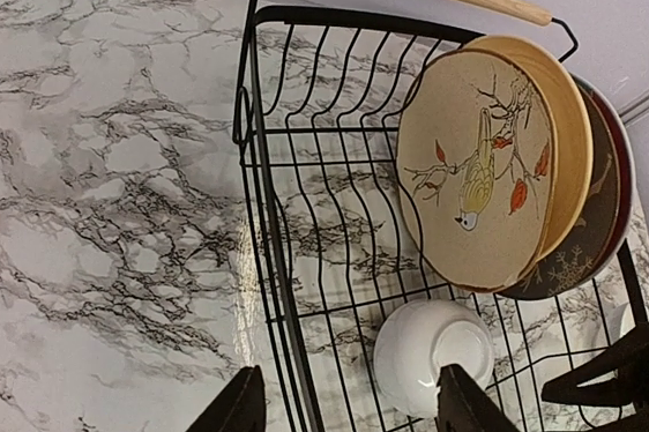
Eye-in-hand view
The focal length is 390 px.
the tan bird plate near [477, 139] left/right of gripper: right
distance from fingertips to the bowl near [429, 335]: 209 millimetres
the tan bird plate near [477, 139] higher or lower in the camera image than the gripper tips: higher
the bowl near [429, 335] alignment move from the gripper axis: right by 61 millimetres and down by 136 millimetres
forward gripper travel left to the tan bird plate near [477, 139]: 232 millimetres
